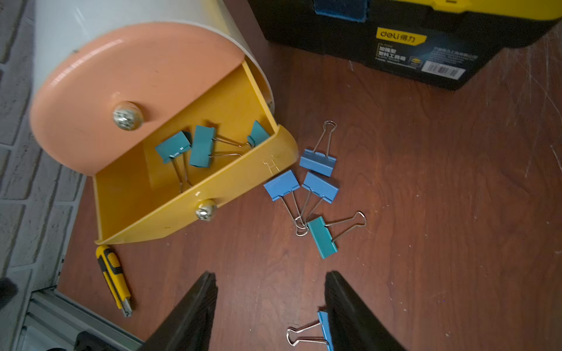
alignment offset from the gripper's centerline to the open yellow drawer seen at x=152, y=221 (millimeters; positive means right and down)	(-122, 42)
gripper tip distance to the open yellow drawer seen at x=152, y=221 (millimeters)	159
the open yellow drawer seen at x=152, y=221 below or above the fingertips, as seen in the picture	above
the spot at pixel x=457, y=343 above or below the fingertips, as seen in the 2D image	below
